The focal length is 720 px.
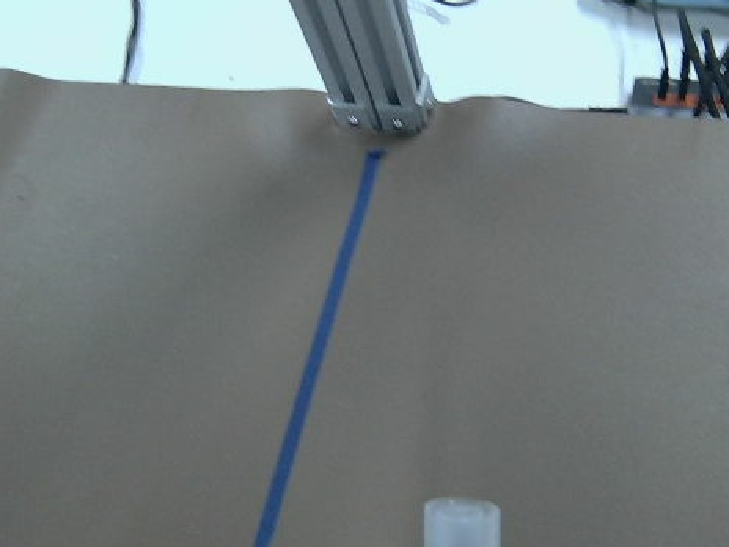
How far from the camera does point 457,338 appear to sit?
43.5 centimetres

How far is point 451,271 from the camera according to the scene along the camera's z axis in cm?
45.7

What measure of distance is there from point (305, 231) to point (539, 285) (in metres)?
0.16

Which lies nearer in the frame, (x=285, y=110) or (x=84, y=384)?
(x=84, y=384)

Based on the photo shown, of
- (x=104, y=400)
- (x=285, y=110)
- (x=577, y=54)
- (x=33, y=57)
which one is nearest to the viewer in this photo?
(x=104, y=400)

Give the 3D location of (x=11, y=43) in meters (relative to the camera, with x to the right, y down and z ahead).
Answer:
(-0.399, -0.260, 0.855)

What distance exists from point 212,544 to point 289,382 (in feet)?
0.34

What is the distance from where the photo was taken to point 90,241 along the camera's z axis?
1.788 ft

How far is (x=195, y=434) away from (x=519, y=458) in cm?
19.8

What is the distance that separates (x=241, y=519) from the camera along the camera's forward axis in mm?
415

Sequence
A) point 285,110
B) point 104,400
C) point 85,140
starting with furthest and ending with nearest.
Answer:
point 85,140 > point 285,110 > point 104,400

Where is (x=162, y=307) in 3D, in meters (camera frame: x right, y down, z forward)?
(-0.137, 0.023, 0.500)

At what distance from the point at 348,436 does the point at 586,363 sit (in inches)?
5.69

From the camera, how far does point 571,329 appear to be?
1.375 feet

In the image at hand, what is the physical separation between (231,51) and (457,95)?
0.827 feet

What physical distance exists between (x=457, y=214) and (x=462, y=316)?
7.4 cm

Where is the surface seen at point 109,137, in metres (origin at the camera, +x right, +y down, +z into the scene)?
(-0.202, -0.107, 0.591)

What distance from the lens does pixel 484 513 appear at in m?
0.14

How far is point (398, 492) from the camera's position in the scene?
0.40 metres

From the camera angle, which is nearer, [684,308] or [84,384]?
[684,308]

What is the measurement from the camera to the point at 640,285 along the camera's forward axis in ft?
1.38

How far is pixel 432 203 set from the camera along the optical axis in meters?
0.48

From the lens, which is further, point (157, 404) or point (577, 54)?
point (577, 54)
